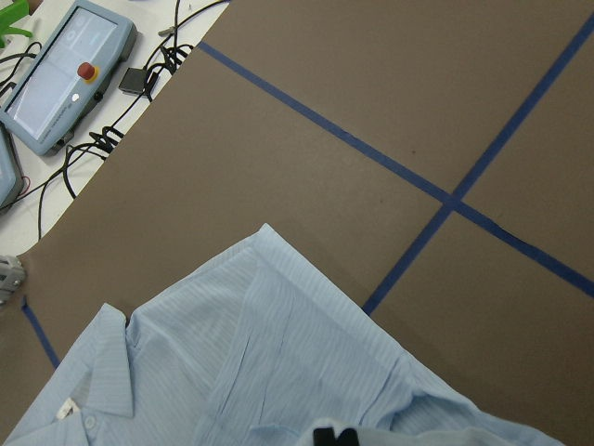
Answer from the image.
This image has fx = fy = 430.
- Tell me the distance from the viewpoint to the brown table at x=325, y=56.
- The image puts the brown table at x=325, y=56 at a depth of 48.1 cm.
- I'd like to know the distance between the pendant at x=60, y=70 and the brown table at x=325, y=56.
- Straight-line distance, the pendant at x=60, y=70 to the brown table at x=325, y=56: 60.8 cm.
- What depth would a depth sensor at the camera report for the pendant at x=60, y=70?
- Seen from the camera, the pendant at x=60, y=70 lies at a depth of 82.6 cm.
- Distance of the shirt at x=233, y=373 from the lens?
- Measured from the camera, the shirt at x=233, y=373 is 39.8 cm away.
